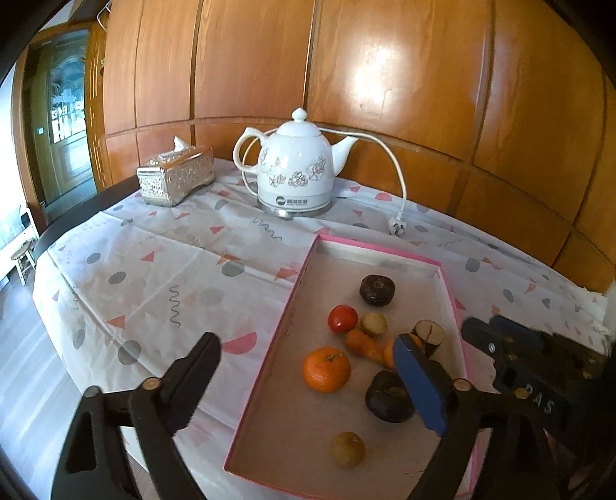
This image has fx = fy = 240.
- Checking: how far is the pink-rimmed tray at (303, 269) from my camera right now? Reply in plain English.
- From where the picture was taken, the pink-rimmed tray at (303, 269) is about 27.5 cm away.
- From where this photo was taken, how far away is the red fruit at (342, 318)? Reply in plain English.
- From where the picture was taken, the red fruit at (342, 318) is about 22.1 cm away.
- Give me the range from the camera to the counter at (153, 269). Reply in plain English.
- The photo places the counter at (153, 269) at a depth of 28.6 cm.
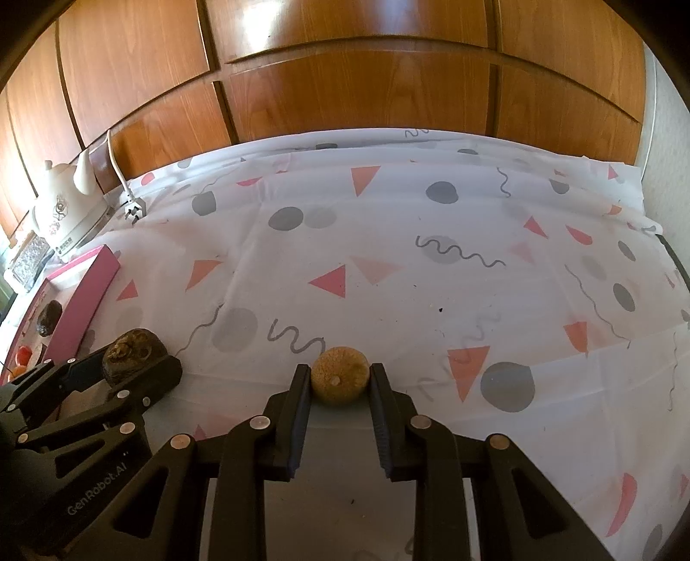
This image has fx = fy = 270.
- Checking: how far is the small yellow-brown fruit at (340, 381) from my camera right now? Reply in plain English.
- From where the picture was taken, the small yellow-brown fruit at (340, 381) is about 10.5 cm away.
- From where this photo was taken, how far away is point (484, 449)? Reply in plain English.
- From where the picture was taken, point (484, 449) is about 6.3 cm away.
- Give me the range from the camera to point (330, 234). Reply in plain English.
- The photo places point (330, 234) at a depth of 19.7 cm.
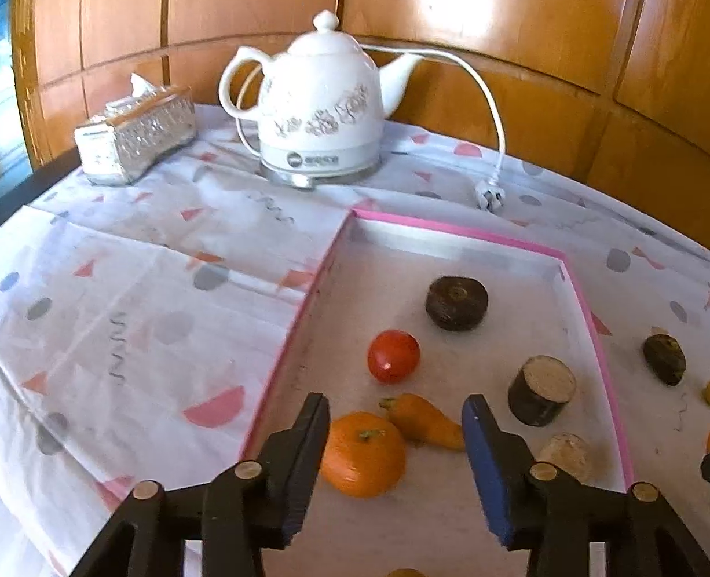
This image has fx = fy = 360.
- Checking: how far is the white kettle at (318, 106) from my camera right now? Reply in plain English.
- From where the picture was taken, the white kettle at (318, 106) is about 32.4 cm away.
- From where this photo was taken, how far away is the carrot at (423, 422)? Reply in plain English.
- From where the picture was taken, the carrot at (423, 422) is about 16.1 cm away.
- Give me the range from the camera to the tomato at (393, 356). Reply in plain English.
- The photo places the tomato at (393, 356) at a depth of 18.5 cm.
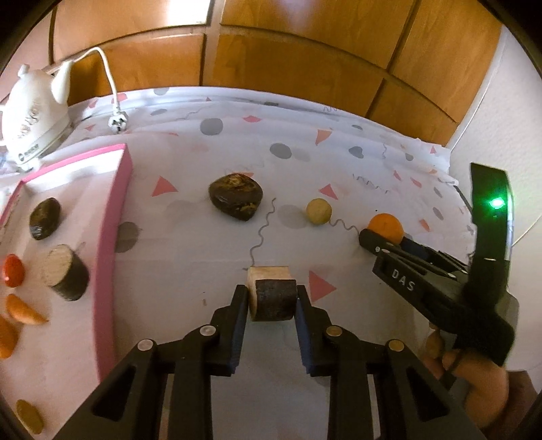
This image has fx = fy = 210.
- Checking: how far is the pink-rimmed tray at (112, 237) from my camera right now? Reply in plain English.
- From where the picture was taken, the pink-rimmed tray at (112, 237) is about 12.4 cm away.
- From where this photo was taken, how far away is the small yellowish round fruit at (318, 212)? Reply in plain English.
- From where the picture was taken, the small yellowish round fruit at (318, 212) is about 18.3 cm away.
- Give me the range from the camera to the dark lumpy fruit at (236, 200). Reply in plain English.
- The photo places the dark lumpy fruit at (236, 200) at a depth of 16.7 cm.
